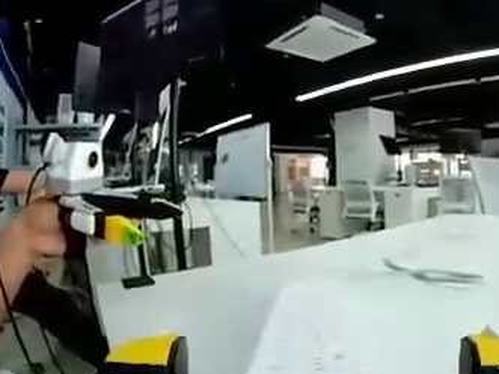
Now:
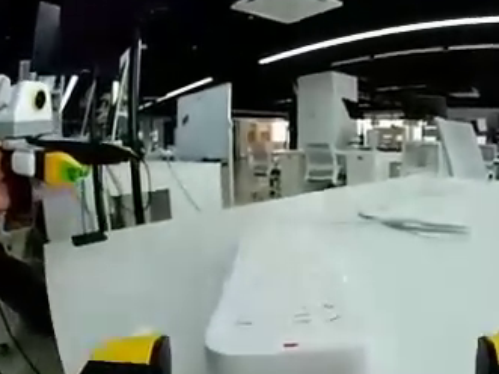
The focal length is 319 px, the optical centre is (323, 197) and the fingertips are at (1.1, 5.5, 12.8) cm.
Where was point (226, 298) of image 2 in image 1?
[262, 346]
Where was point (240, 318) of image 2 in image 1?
[273, 364]
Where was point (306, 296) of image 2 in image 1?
[330, 346]
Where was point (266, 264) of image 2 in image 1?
[295, 319]
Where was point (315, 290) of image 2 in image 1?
[339, 340]
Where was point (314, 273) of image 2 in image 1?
[338, 324]
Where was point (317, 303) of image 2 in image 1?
[338, 353]
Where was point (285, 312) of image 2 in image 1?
[311, 359]
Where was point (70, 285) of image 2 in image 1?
[121, 325]
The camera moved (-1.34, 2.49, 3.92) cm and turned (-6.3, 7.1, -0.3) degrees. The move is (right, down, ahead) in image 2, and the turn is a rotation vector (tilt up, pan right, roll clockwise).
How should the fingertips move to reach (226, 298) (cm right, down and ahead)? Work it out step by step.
Match in image 1: (262, 346)
Lens distortion: too large to triangulate
Depth ≈ 15.3 cm
Right of the camera ≈ -5.0 cm
Down from the camera ≈ 5.2 cm
Offset = (right, down, depth) - fingertips = (-5.0, 5.2, 15.3) - (1.1, 5.5, 12.8) = (-6.1, -0.3, 2.5) cm
Would the fingertips close on that exact spot? no
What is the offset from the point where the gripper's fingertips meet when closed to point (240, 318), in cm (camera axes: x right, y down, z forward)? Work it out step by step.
Match in image 1: (273, 364)
Lens distortion: too large to triangulate
Depth ≈ 13.3 cm
Right of the camera ≈ -3.7 cm
Down from the camera ≈ 5.5 cm
Offset = (right, down, depth) - fingertips = (-3.7, 5.5, 13.3) - (1.1, 5.5, 12.8) = (-4.8, 0.0, 0.5) cm
Would the fingertips close on that exact spot? maybe
